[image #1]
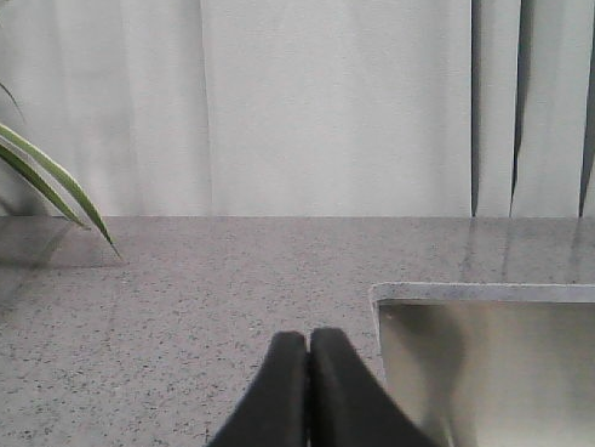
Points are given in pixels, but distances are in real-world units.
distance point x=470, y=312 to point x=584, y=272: 4.4 in
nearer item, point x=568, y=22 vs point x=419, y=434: point x=419, y=434
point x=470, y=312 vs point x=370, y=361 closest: point x=370, y=361
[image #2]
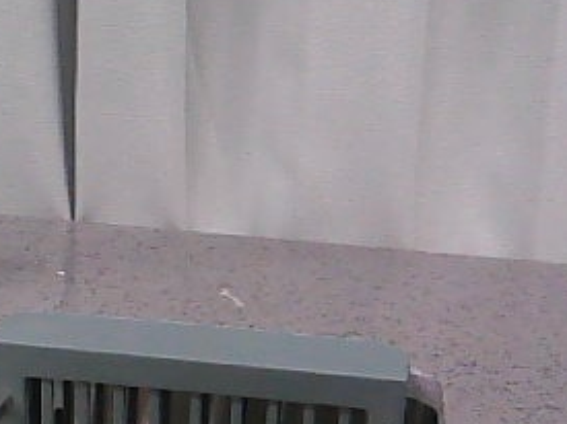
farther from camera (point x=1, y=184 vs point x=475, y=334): point x=1, y=184
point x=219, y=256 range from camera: 22.6 in
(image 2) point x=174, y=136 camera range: 23.7 in
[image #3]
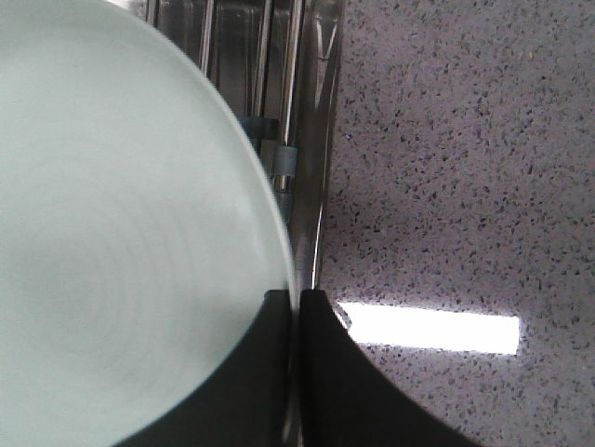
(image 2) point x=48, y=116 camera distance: 23.9 in
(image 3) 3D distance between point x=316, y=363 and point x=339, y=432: 0.9 in
